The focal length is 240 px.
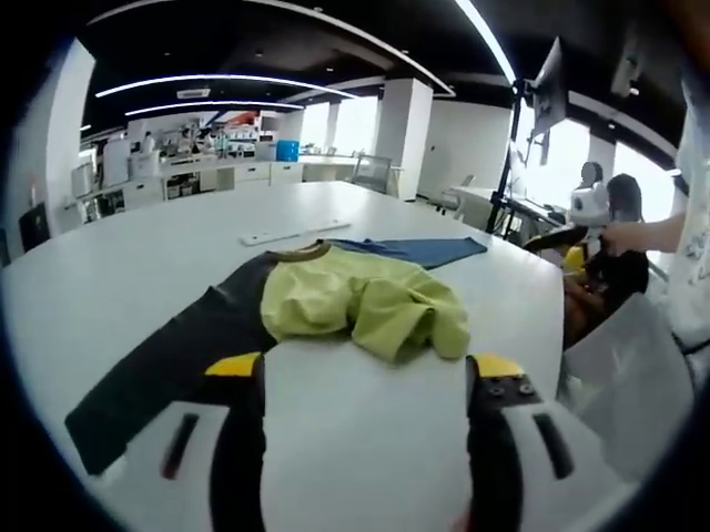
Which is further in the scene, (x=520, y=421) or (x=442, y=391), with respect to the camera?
(x=442, y=391)

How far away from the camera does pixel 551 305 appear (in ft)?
1.280

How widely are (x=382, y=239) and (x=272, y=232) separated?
0.264 meters

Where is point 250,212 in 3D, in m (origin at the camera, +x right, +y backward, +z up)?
(-0.340, -0.630, 0.146)

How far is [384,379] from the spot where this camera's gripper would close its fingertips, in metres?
0.129

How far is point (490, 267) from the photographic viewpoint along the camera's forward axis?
520mm

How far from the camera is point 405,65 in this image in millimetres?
3034

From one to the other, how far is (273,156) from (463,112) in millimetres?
4021

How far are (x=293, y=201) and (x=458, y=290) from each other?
24.45 inches

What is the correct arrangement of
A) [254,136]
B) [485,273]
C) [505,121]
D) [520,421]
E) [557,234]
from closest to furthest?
[520,421]
[557,234]
[485,273]
[505,121]
[254,136]

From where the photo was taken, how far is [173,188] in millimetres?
3265

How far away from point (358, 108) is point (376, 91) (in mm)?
700

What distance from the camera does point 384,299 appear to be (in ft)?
0.907

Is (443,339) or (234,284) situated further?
(234,284)

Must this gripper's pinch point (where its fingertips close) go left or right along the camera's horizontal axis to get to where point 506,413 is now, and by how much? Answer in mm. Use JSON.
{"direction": "right", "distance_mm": 53}

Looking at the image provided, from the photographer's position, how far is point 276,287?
0.324 meters

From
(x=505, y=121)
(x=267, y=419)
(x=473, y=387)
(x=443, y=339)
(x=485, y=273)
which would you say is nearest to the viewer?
(x=473, y=387)

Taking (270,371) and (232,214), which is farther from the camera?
(232,214)

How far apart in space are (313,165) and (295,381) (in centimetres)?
298.6

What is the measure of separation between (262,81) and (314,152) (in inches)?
93.77

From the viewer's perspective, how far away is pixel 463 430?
168 mm

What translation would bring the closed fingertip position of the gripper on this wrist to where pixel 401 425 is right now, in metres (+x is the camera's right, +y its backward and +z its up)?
(0.037, -0.053, -0.103)

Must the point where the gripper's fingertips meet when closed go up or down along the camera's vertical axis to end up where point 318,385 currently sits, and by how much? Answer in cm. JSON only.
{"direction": "down", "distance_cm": 7.5}

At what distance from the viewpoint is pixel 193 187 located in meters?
3.570

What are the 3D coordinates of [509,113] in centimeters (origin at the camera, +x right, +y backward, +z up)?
(293.3, -330.1, 296.8)

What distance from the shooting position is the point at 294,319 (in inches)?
10.02

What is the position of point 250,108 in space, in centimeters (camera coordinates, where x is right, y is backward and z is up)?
(-325.1, -502.7, 437.8)
